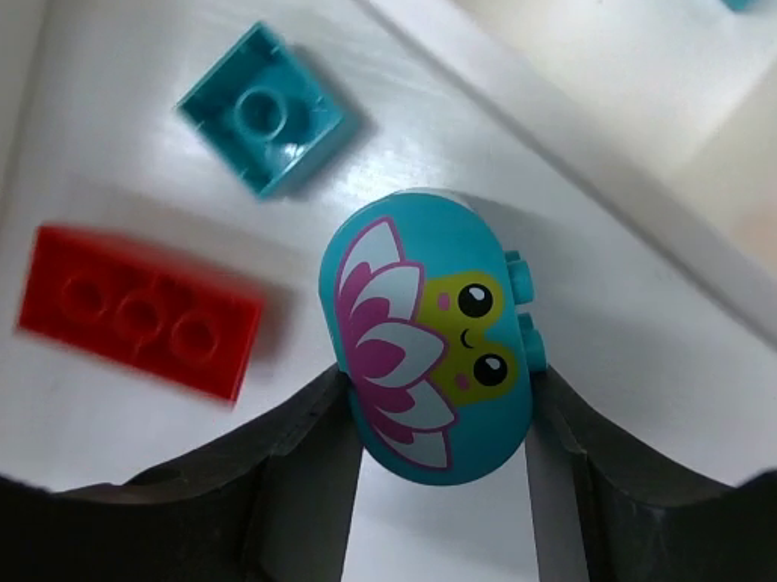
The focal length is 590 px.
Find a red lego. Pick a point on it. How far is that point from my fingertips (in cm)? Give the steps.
Where the fingertips would meet: pixel (444, 370), depth ≈ 14.9 cm
Red lego: pixel (124, 299), depth ≈ 15.9 cm
Forward = object depth − fingertip depth = 15.9 − 14.9 = 1.0 cm
Right of the fingertips ≈ -8.7 cm
Down from the fingertips ≈ -1.8 cm
Straight-line distance = √(forward² + right² + down²) = √(1.0² + (-8.7)² + (-1.8)²) = 8.9 cm
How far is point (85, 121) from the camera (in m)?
0.171
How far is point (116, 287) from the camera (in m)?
0.159
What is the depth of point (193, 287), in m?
0.158
